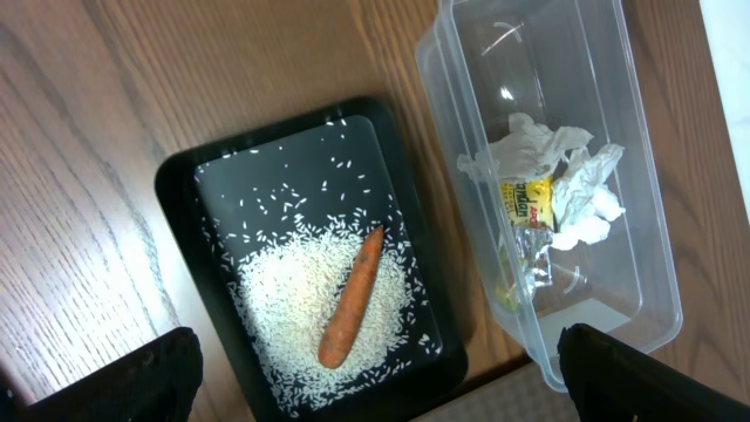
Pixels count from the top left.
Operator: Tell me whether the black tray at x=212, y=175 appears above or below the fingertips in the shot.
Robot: above
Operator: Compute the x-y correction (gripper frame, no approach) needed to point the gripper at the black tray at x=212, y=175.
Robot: left by 0.137 metres / down by 0.040 metres
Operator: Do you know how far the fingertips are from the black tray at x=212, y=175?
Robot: 0.268 metres
